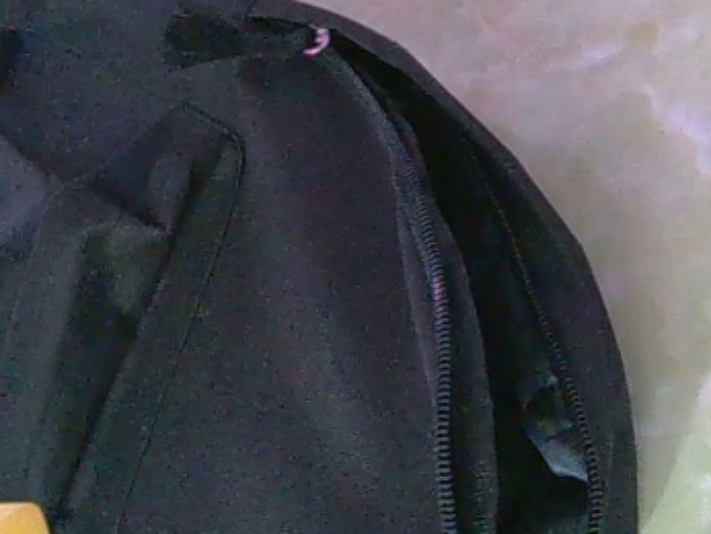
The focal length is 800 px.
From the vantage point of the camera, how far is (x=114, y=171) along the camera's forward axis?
325 mm

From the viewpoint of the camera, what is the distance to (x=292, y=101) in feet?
0.915

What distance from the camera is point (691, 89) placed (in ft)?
0.842

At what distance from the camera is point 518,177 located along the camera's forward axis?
9.16 inches

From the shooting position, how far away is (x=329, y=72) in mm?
266

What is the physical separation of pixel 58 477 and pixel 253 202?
0.148 metres

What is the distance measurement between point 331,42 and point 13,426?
0.671ft

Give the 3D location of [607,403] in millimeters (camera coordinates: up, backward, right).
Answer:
(-36, -211, 67)

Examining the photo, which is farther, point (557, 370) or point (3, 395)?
point (3, 395)

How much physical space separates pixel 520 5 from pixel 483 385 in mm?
171

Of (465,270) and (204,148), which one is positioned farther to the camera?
(204,148)

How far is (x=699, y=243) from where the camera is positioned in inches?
9.72

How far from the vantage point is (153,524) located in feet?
0.997

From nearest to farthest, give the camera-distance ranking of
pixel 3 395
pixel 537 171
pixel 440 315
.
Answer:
pixel 440 315 < pixel 537 171 < pixel 3 395

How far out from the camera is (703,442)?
0.236 m

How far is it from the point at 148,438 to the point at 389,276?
0.133 m

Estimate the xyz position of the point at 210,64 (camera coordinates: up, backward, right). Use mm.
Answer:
(78, -308, -55)

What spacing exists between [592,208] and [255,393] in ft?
0.432

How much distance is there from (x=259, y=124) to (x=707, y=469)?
187 millimetres

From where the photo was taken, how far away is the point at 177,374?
30.8cm

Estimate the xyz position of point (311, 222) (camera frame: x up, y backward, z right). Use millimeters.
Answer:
(15, -265, -14)

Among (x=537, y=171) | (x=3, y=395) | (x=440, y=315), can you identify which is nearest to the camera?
(x=440, y=315)
